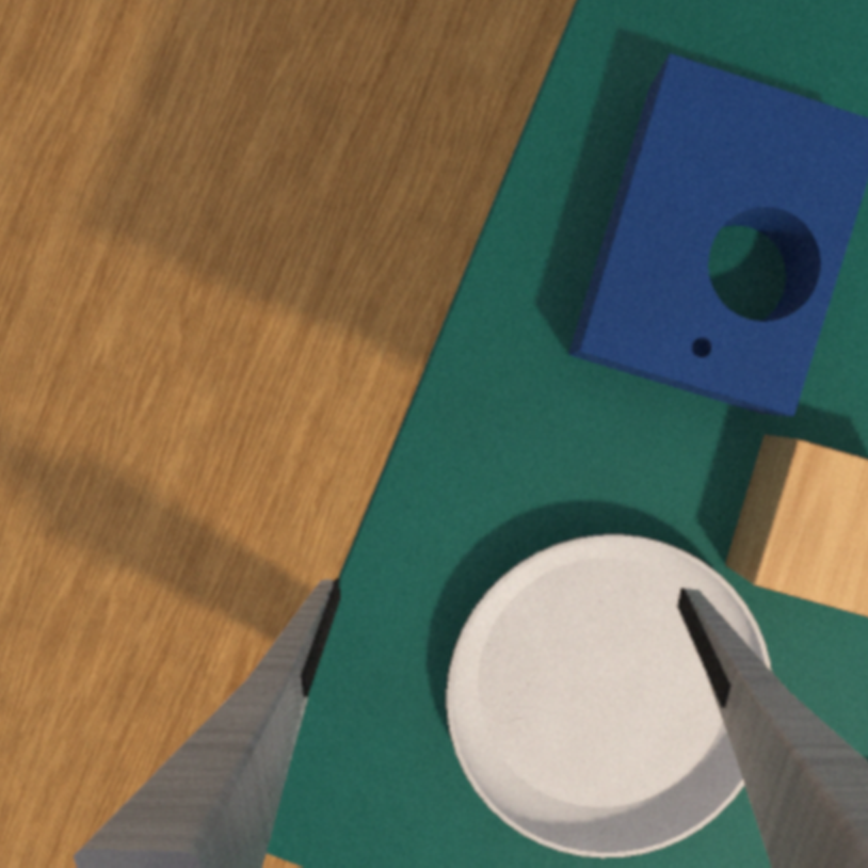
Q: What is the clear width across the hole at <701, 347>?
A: 0.8cm
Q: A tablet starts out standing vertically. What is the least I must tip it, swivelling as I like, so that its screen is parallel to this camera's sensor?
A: 85°
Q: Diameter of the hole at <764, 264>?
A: 4.6cm
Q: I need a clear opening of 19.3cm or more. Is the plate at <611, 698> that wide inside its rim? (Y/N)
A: N
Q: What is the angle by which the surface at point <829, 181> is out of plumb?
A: 90°
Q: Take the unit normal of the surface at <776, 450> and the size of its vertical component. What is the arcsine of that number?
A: 0°
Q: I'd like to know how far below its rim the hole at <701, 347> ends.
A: 0.8cm
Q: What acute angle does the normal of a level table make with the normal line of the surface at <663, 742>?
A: 0°
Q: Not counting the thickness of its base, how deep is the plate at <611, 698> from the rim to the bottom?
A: 1.3cm
